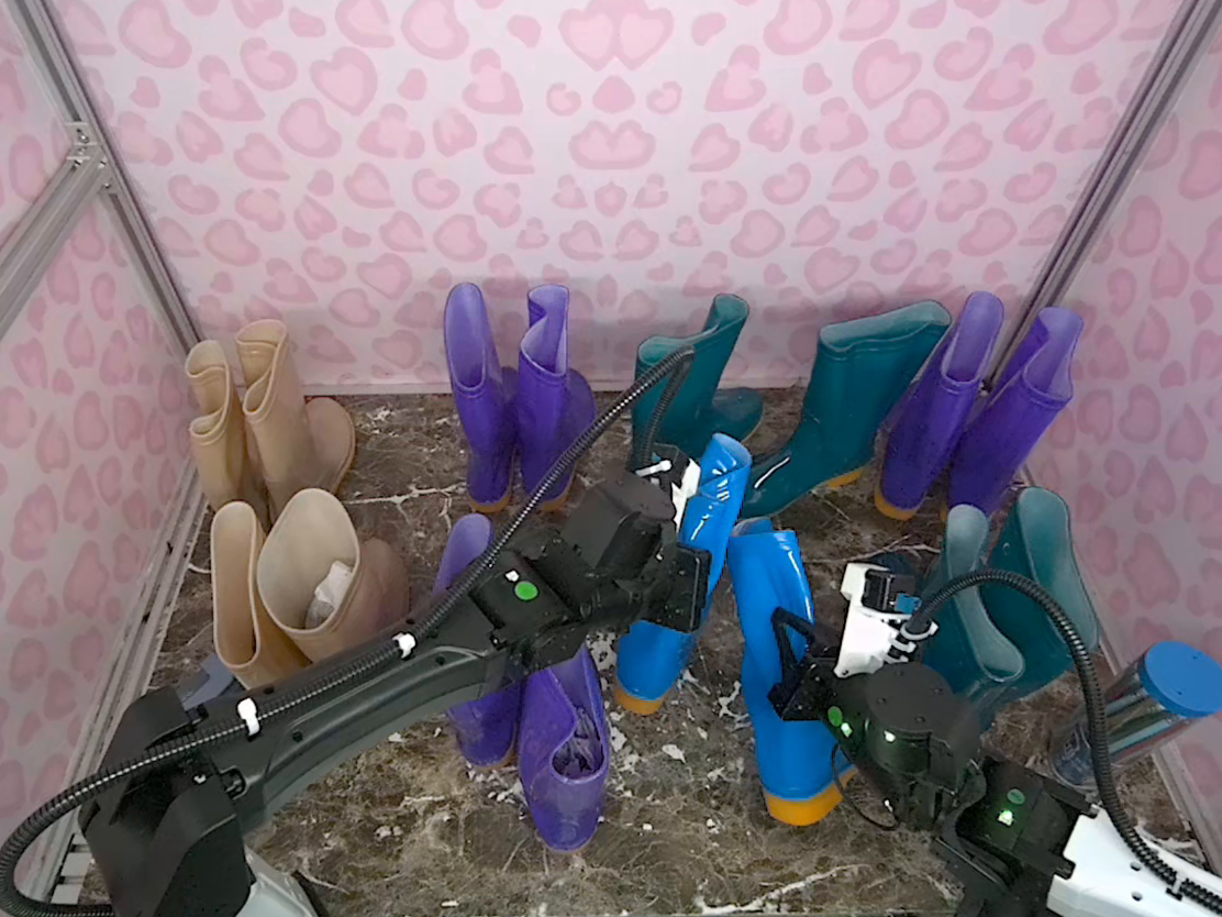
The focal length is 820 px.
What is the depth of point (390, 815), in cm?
84.8
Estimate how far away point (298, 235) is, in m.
1.075
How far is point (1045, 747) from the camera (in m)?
0.878
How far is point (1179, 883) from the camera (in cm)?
49.7
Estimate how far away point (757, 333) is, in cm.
119.9
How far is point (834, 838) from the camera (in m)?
0.831
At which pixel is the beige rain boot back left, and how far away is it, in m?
(207, 365), 0.901 m
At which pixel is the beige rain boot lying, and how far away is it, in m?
(233, 521), 0.777 m
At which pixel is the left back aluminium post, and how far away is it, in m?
(158, 331), 1.134 m
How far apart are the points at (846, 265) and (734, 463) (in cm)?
46.1
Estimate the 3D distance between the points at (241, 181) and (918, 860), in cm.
106.8
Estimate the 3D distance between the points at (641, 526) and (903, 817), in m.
0.301
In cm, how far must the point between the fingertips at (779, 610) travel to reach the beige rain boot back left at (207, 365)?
65.4
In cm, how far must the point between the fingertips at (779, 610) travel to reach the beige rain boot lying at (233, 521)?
51.9
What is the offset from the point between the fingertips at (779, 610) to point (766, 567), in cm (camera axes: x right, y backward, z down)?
-1.5, 1.3, -4.1
